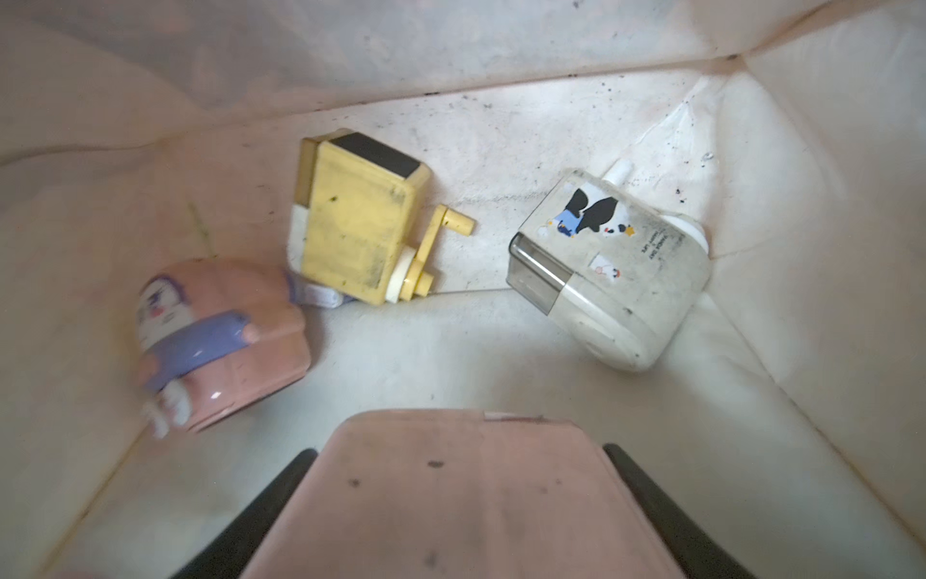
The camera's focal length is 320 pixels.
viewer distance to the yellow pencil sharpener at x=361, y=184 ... 165 mm
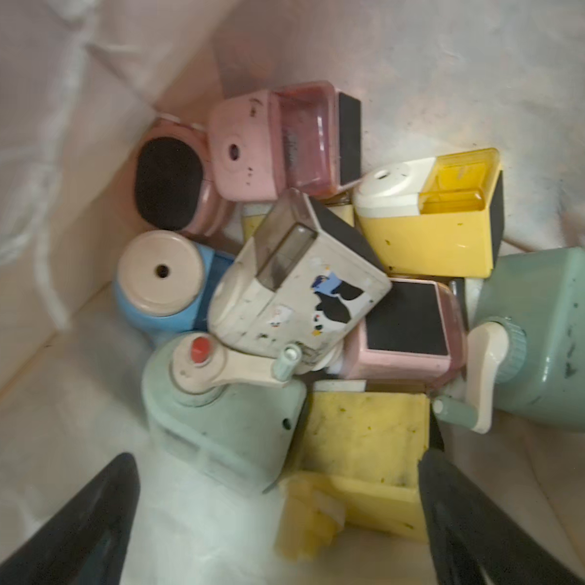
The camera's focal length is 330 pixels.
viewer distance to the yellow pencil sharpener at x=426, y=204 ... 189 mm
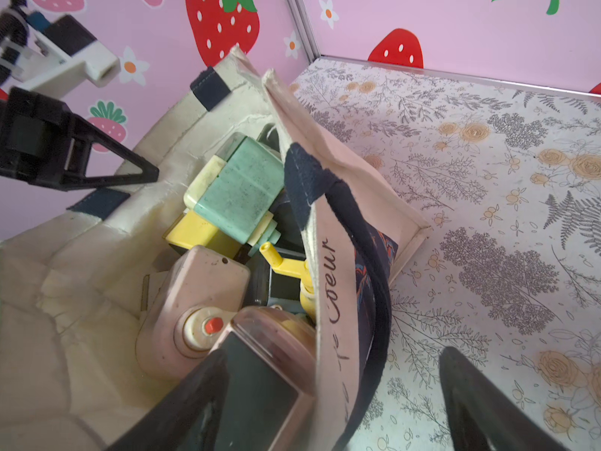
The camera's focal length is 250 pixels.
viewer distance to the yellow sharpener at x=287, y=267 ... 211 mm
